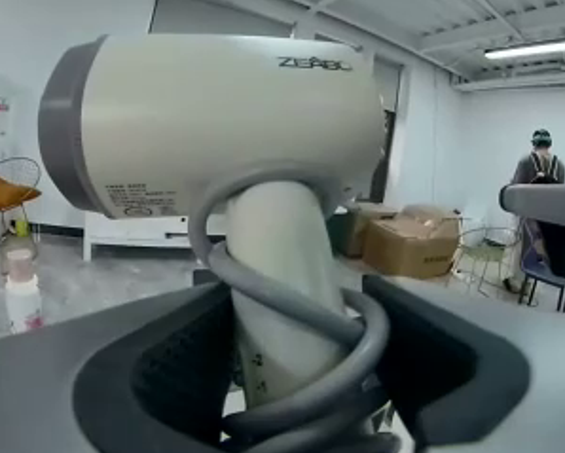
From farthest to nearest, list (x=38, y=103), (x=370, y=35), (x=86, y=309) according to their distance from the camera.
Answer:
1. (x=370, y=35)
2. (x=38, y=103)
3. (x=86, y=309)

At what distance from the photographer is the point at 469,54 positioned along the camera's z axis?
3.066 metres

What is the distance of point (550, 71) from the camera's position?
2482 mm

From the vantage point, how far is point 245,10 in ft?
7.740

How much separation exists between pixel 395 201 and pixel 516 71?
2.669m

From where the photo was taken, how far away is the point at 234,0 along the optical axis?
223.7cm

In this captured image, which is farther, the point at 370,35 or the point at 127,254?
the point at 370,35

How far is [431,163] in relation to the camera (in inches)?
155.44

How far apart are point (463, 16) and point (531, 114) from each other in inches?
76.16

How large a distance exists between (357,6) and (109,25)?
8.640 feet

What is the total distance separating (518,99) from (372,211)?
2982mm

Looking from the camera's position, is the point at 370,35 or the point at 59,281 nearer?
the point at 59,281

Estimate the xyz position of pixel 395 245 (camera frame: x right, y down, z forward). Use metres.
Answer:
(1.021, 0.202, 2.561)

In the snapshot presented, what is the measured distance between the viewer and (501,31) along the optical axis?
80.37 inches

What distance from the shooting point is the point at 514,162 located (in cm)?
339.1

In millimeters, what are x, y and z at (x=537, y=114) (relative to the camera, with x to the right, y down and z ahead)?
(3605, -1332, 2959)

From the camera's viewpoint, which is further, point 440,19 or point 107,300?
point 440,19

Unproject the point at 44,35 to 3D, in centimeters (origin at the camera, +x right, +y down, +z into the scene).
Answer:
(-211.1, -148.3, 167.5)

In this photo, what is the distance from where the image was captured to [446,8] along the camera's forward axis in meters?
2.156

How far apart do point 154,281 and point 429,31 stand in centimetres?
402.2

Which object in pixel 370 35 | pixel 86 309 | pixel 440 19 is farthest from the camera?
pixel 370 35

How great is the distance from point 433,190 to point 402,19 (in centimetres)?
257.5

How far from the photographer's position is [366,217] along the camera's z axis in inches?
112.81
